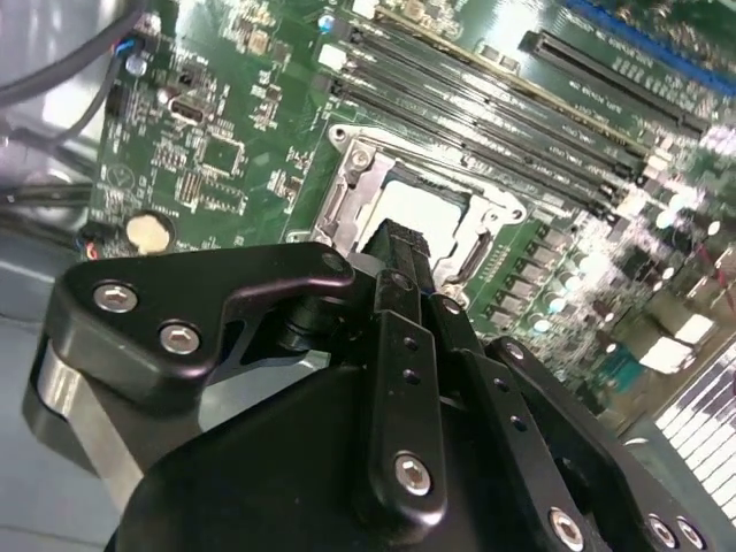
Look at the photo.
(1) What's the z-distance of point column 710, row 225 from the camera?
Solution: The estimated depth of point column 710, row 225 from the camera is 22.1 centimeters.
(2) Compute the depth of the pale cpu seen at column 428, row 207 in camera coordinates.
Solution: The pale cpu seen at column 428, row 207 has a depth from the camera of 21.4 centimeters.
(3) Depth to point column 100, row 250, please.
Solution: The image puts point column 100, row 250 at a depth of 21.2 centimeters.
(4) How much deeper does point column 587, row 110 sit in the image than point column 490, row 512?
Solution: Point column 587, row 110 sits deeper in the scene than point column 490, row 512, by 13.0 centimeters.
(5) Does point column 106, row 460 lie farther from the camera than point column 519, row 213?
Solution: No
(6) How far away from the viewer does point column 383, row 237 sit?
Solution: The distance from the camera to point column 383, row 237 is 16.0 centimeters.
